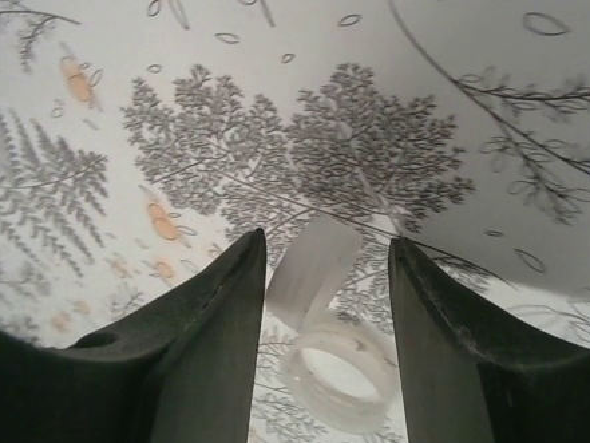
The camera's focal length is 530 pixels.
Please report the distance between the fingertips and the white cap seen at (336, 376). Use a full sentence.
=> The separation between the fingertips and the white cap seen at (336, 376) measures 72mm.
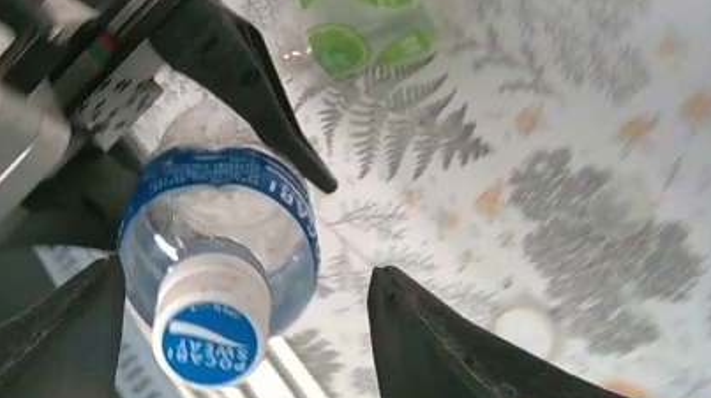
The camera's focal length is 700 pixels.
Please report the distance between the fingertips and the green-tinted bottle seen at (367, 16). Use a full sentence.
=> The separation between the fingertips and the green-tinted bottle seen at (367, 16) measures 334mm.
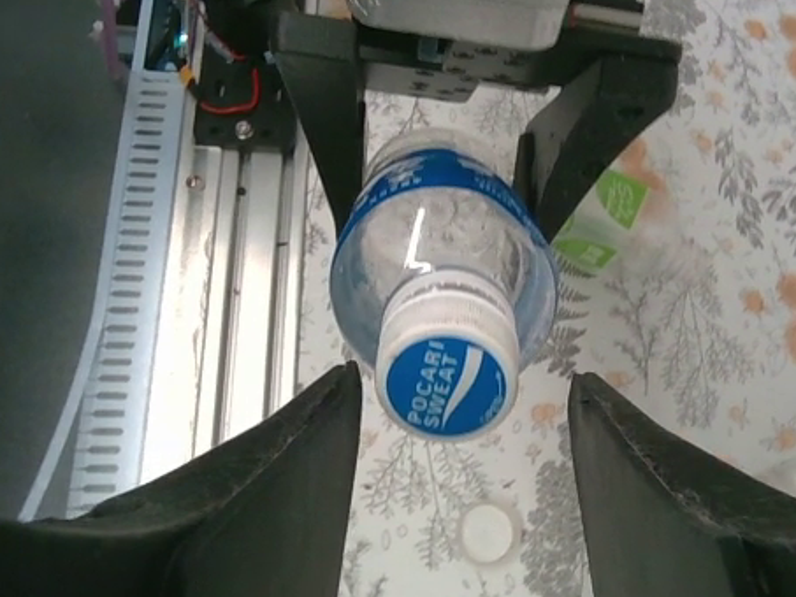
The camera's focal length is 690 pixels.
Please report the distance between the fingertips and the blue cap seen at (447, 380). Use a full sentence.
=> The separation between the fingertips and the blue cap seen at (447, 380) measures 9mm.
